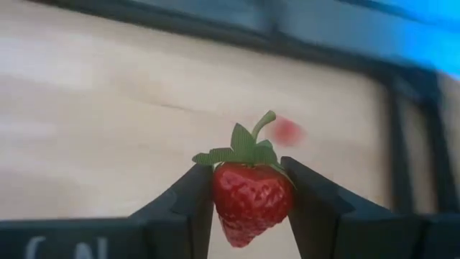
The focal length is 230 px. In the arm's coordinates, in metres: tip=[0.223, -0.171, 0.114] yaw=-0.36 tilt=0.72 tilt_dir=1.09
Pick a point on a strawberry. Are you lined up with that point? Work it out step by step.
Strawberry: at (251, 201)
Where the gripper would land, going straight down: (253, 170)
Gap right in the picture ~ -0.006 m
Gap up in the picture ~ -0.016 m
Picture right, in the arm's axes = (cos(yaw), sin(yaw)) = (cos(-0.36), sin(-0.36)) = (0.936, -0.352)
Picture up, in the arm's axes = (-sin(yaw), cos(yaw)) = (0.352, 0.936)
Move = gap right * picture right + gap up * picture up = -0.006 * (0.936, -0.352) + (-0.016) * (0.352, 0.936) = (-0.011, -0.013) m
Target = tip + move = (0.223, -0.171) + (-0.011, -0.013) = (0.212, -0.184) m
Length of the move = sqrt((-0.011)**2 + (-0.013)**2) = 0.017 m
Lined up (within 0.02 m)? 0.017 < 0.02, so yes
